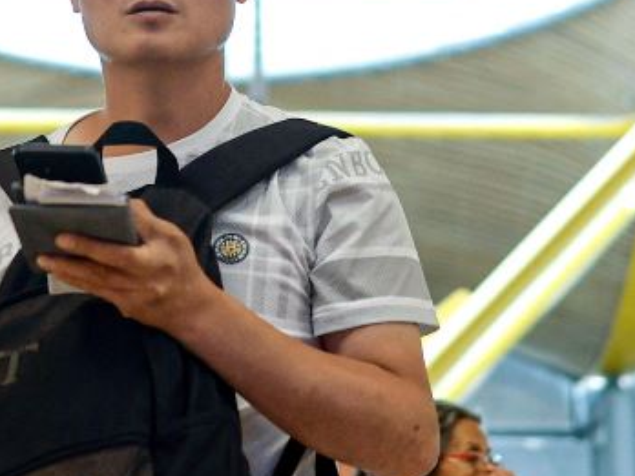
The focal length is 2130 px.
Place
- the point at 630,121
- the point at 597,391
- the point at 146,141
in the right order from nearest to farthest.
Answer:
the point at 146,141, the point at 630,121, the point at 597,391

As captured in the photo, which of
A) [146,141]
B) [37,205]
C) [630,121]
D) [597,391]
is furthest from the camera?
[597,391]

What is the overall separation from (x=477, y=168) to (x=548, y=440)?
5.37 m

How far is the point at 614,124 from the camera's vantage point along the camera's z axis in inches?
1020

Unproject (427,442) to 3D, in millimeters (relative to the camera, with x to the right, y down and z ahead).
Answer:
(117, 217, 2259)

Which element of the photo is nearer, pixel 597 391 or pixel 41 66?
pixel 41 66

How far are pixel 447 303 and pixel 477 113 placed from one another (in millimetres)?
4079

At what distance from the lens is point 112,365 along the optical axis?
2110 millimetres

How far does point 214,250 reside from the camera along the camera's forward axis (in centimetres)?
227

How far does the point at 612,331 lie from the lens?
103ft

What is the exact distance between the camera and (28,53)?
89.4 ft

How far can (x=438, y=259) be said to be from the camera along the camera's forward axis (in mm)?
31851

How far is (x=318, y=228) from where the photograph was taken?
2.32 metres

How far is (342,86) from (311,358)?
26.0 m

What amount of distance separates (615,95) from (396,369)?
82.1ft

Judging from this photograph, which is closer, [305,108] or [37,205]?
[37,205]

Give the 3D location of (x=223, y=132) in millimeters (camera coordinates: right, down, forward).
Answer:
(-108, -122, 2454)

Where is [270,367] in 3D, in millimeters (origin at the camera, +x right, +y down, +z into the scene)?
(-46, 128, 2103)

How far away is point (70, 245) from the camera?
6.65 ft

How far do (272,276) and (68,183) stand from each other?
1.13ft

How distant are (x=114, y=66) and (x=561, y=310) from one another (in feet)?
97.2

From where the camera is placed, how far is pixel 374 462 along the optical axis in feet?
7.31

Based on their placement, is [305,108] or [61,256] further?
[305,108]
